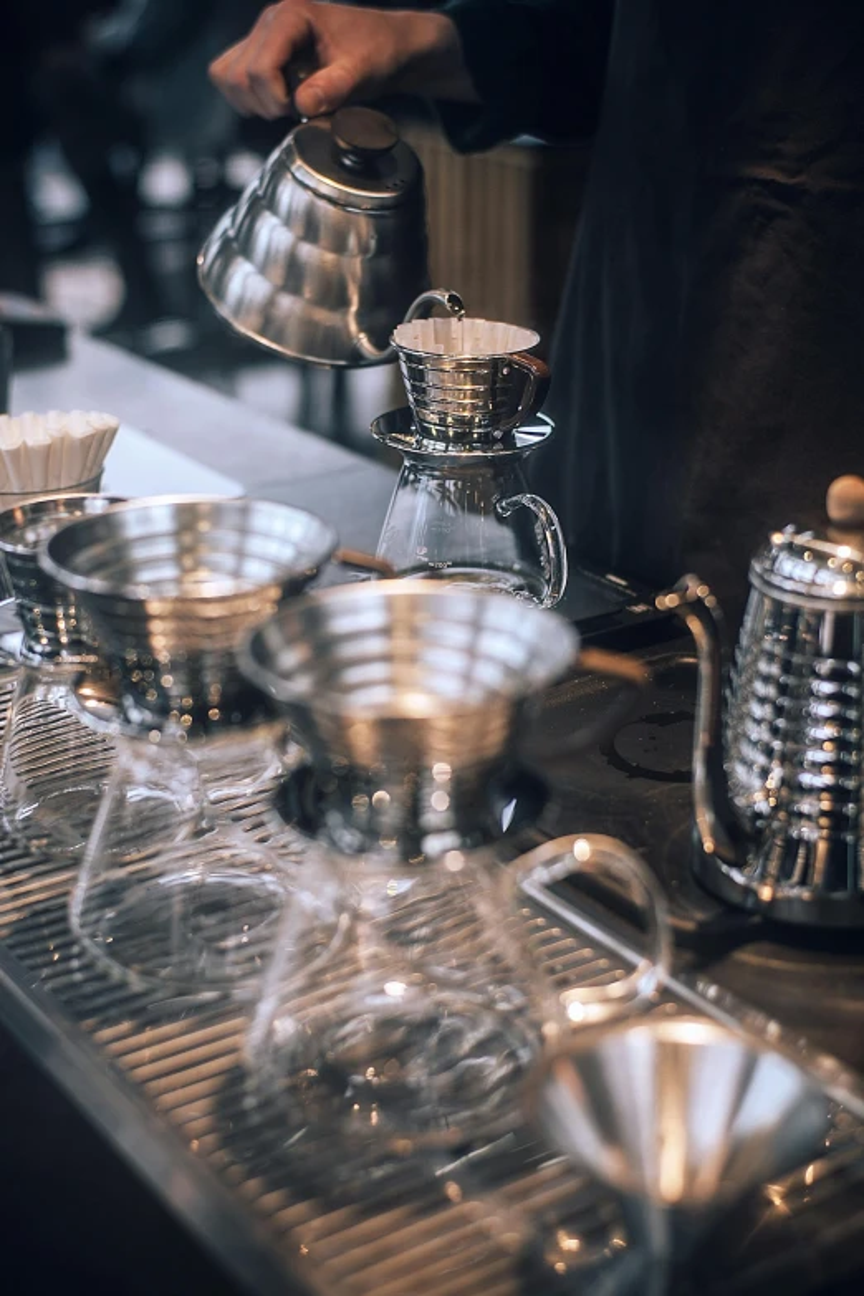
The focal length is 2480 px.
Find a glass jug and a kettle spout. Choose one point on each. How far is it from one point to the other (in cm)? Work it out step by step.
Glass jug: pixel (432, 995), depth: about 96.8 cm
Kettle spout: pixel (705, 715), depth: about 100.7 cm
Gap in the image plane: about 15.5 cm
Depth gap = 100.7 - 96.8 = 3.9 cm
Total distance = sqrt(gap in the image plane^2 + depth gap^2) = sqrt(15.5^2 + 3.9^2) = 16.0 cm
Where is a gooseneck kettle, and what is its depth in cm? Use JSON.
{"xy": [325, 244], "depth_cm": 129.9}
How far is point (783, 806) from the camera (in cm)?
100.7
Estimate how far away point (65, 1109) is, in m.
0.938
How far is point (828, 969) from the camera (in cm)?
99.4
